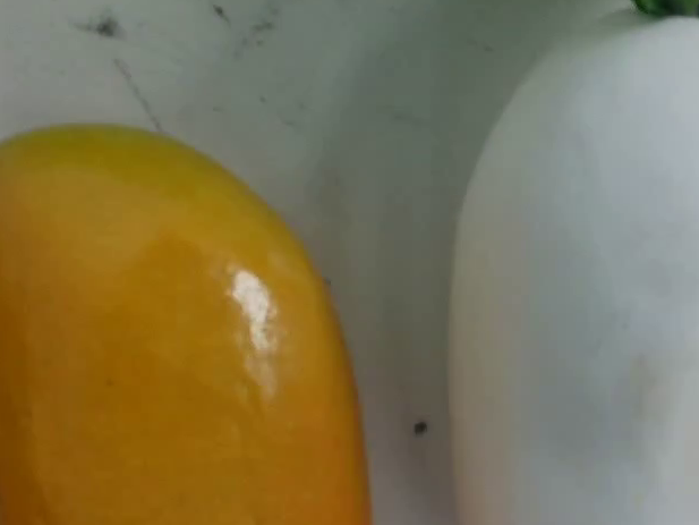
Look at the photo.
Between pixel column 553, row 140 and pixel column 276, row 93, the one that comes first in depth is pixel column 553, row 140.
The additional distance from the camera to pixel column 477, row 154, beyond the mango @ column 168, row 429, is 46mm.
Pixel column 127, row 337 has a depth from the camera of 146mm.
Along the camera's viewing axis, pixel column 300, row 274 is 157mm out.
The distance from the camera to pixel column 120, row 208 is 149mm.
